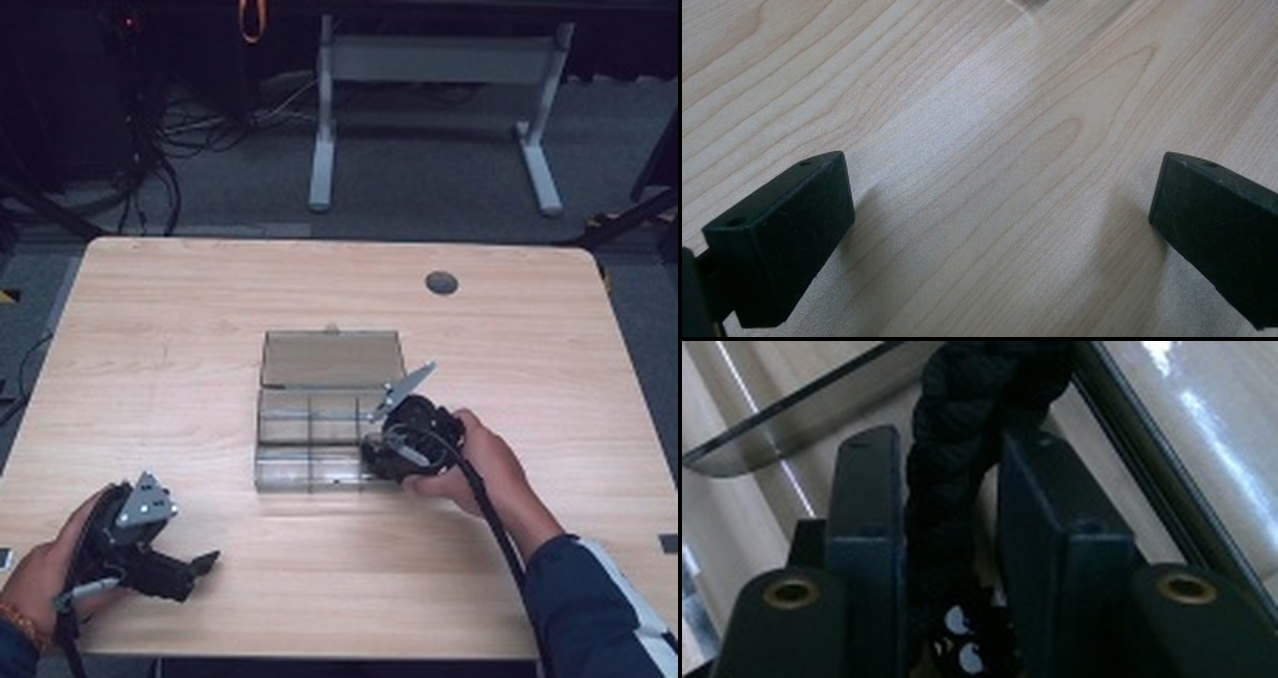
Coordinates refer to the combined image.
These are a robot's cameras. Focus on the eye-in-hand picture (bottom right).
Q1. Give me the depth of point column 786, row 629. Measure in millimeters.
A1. Approx. 62 millimeters.

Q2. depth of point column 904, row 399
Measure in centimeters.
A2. Approx. 11.8 centimeters.

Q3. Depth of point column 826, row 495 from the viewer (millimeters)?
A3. Approx. 120 millimeters.

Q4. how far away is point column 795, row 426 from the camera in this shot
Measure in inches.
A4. Approx. 4.3 inches.

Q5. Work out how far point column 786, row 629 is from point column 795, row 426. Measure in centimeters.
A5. Approx. 5.5 centimeters.

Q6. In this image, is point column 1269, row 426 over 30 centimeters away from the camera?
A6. No.

